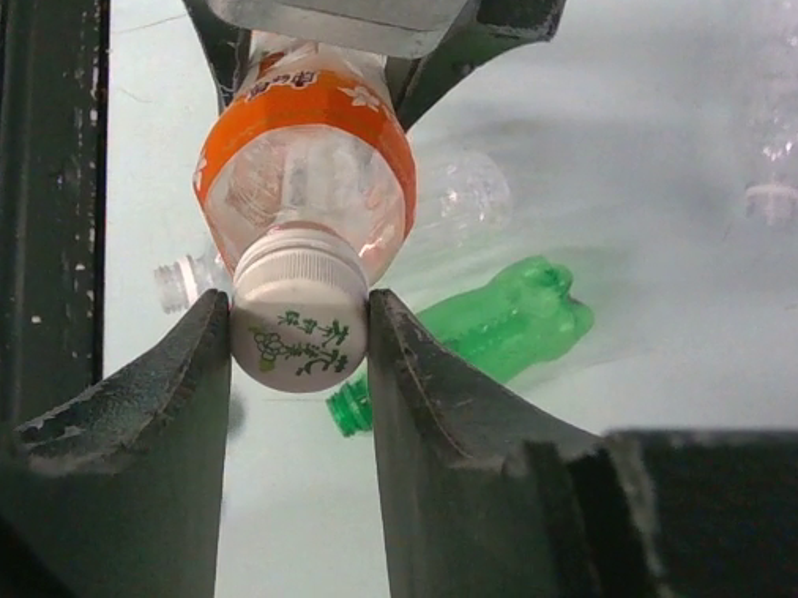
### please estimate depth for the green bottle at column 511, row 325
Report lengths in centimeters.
About 38.2 cm

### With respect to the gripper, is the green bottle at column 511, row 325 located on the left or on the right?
Right

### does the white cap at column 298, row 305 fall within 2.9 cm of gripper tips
Yes

